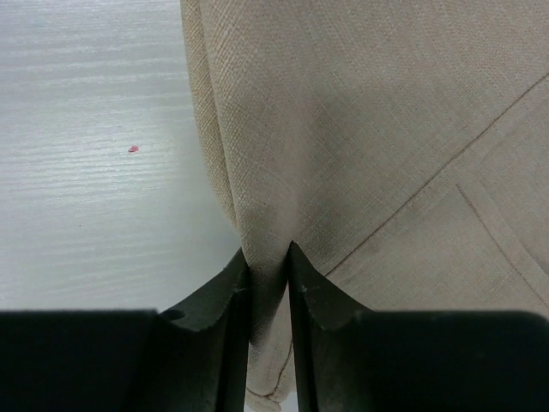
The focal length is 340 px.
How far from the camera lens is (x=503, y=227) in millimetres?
165

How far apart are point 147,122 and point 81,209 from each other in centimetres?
4.5

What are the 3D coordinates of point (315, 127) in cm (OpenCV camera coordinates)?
(1.7, -3.1, 13.1)

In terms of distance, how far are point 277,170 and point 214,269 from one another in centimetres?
5.7

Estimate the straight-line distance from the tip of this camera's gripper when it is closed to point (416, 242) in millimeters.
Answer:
72

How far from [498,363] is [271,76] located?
0.345 ft

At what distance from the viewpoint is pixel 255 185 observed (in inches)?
4.82

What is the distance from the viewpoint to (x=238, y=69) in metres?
0.111

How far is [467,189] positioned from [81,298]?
183mm

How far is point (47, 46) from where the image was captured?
110 mm

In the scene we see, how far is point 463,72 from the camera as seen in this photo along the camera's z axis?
133mm

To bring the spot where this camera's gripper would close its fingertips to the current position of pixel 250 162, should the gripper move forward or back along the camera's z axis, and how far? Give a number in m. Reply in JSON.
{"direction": "back", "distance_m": 0.029}

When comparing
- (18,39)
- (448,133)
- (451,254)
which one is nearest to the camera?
(18,39)

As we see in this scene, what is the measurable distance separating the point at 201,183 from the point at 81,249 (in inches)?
2.30

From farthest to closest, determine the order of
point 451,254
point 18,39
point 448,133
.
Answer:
point 451,254, point 448,133, point 18,39

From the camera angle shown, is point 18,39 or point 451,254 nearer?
point 18,39

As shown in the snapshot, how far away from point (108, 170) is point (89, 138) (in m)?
0.013

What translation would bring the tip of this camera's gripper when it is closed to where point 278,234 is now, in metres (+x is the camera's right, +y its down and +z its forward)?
(0.004, -0.010, -0.018)

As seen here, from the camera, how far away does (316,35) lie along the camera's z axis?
118 millimetres

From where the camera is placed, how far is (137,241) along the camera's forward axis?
0.143 m

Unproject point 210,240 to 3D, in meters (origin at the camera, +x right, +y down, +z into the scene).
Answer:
(-0.027, 0.015, 0.147)

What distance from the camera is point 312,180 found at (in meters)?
0.138

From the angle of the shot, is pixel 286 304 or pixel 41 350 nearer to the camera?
pixel 41 350

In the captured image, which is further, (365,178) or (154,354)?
(365,178)

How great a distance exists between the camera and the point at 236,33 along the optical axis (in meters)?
0.108

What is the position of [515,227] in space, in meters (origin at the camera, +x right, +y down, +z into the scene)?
(0.121, 0.011, 0.166)

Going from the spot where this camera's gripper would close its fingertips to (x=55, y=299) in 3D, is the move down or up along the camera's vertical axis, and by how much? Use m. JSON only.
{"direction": "down", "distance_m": 0.021}
